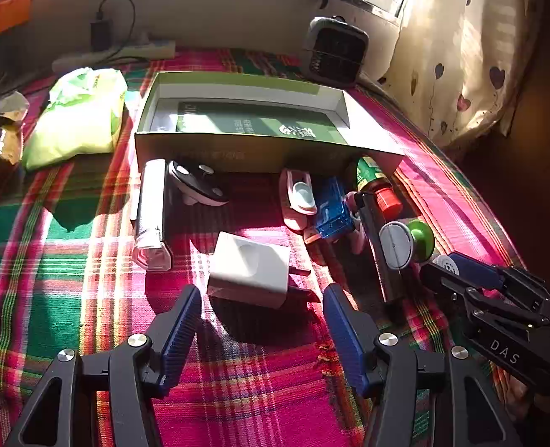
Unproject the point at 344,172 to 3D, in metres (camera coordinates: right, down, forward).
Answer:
(0.064, -0.046, 0.228)

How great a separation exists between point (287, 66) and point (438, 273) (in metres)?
0.494

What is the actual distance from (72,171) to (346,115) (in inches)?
12.58

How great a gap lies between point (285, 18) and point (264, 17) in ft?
0.172

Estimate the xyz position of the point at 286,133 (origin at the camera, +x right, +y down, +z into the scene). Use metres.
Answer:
(0.012, -0.095, 0.259)

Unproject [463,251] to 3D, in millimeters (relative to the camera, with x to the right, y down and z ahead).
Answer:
(197, 29, 214)

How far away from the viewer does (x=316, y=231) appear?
16.6 cm

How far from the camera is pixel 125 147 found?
191 millimetres

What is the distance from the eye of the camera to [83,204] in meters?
0.144

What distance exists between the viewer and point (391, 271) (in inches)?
6.06

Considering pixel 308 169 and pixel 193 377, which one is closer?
pixel 193 377

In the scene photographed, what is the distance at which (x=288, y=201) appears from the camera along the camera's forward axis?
18.3 cm

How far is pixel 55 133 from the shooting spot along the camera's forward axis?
5.42 inches

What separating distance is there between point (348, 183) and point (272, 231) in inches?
3.43

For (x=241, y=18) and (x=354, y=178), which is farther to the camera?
(x=241, y=18)

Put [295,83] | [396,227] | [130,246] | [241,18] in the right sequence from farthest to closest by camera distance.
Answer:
[241,18] > [295,83] > [396,227] > [130,246]

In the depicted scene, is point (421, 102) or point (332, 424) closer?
point (332, 424)

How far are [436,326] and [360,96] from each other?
1.485 ft

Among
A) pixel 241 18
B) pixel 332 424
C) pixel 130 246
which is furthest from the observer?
pixel 241 18

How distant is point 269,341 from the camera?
123 mm

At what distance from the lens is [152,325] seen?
81 millimetres

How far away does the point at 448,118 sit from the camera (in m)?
0.521

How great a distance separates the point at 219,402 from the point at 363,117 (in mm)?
311
